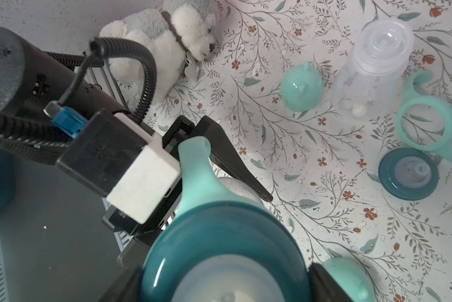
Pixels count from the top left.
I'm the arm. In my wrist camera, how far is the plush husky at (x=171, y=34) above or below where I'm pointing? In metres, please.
0.083m up.

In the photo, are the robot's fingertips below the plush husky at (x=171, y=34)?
Yes.

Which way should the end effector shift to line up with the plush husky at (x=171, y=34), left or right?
Left.

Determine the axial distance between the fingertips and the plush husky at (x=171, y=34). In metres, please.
0.386m.

